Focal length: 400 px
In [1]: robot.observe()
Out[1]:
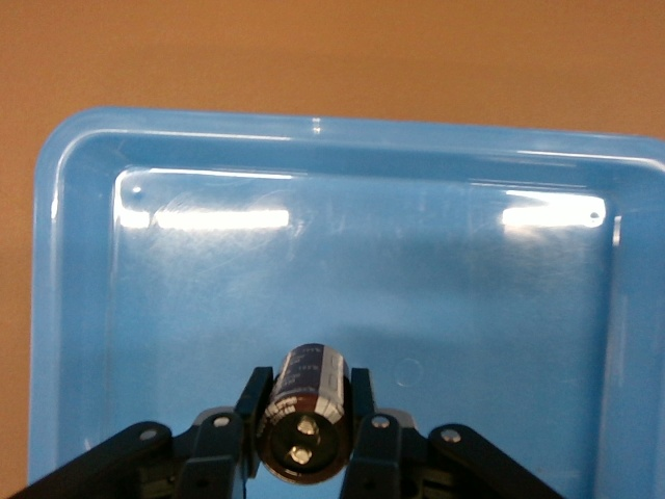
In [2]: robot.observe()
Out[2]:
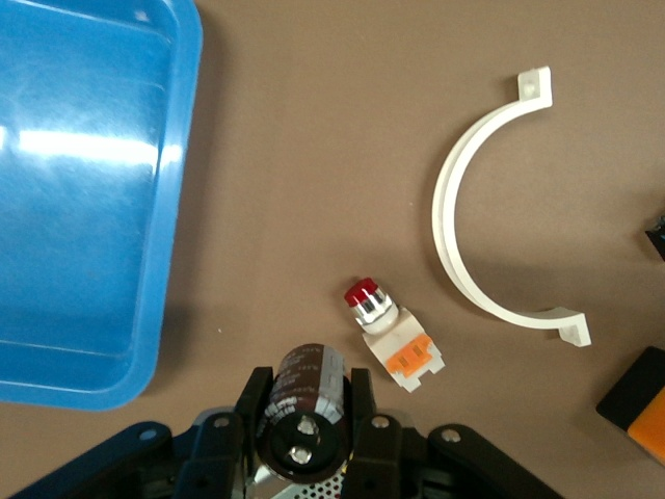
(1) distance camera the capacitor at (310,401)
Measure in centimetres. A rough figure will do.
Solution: ~12 centimetres.
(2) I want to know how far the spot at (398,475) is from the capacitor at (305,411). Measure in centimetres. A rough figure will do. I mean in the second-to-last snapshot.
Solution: ~4 centimetres.
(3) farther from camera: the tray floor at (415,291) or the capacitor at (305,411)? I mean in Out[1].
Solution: The tray floor.
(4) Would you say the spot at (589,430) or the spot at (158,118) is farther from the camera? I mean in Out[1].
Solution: The spot at (589,430).
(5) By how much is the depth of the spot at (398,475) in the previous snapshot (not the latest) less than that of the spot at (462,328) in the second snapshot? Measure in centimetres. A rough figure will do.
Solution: 21 centimetres.
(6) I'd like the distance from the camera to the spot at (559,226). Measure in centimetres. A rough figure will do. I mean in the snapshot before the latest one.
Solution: ~23 centimetres.
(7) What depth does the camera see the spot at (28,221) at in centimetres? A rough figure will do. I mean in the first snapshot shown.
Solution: ~23 centimetres.
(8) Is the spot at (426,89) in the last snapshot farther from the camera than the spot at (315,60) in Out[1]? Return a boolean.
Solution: True
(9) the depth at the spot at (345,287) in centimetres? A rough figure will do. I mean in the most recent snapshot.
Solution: ~29 centimetres.
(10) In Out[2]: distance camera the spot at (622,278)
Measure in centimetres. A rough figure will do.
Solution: ~31 centimetres.
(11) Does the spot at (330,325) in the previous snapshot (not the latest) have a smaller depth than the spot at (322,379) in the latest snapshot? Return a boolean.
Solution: False
